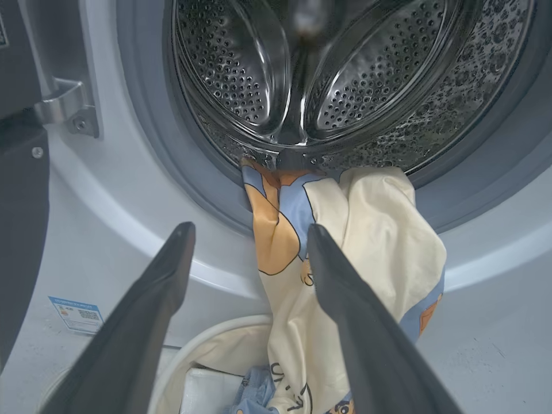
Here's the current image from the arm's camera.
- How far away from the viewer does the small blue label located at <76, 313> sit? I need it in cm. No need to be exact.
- About 40 centimetres from the camera.
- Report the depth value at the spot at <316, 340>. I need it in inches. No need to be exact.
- I'd estimate 11 inches.
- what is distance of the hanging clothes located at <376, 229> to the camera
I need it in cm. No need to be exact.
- Around 28 centimetres.
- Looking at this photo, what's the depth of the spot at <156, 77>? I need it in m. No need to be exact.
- It's 0.19 metres away.
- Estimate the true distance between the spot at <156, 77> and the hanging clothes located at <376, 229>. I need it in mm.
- My estimate is 229 millimetres.
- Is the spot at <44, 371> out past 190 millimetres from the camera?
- yes
